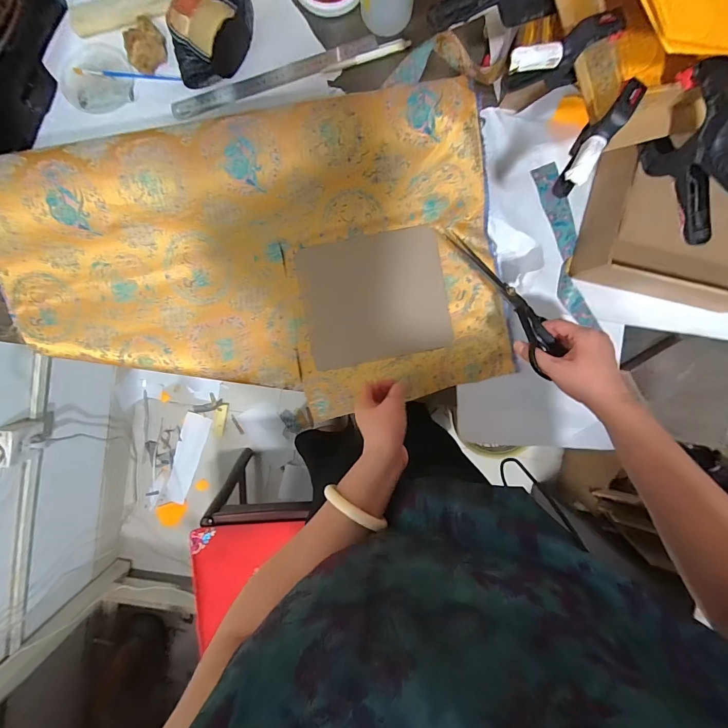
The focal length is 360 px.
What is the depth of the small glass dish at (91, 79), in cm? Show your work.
Opposite edges: (60, 81), (134, 81)
Actual span ≈ 10.9 cm
Span in pixels = 134 − 60 = 74 px
Depth = focal length × actual span ÷ span in pixels = 360 × 10.9 ÷ 74 = 53.0 cm
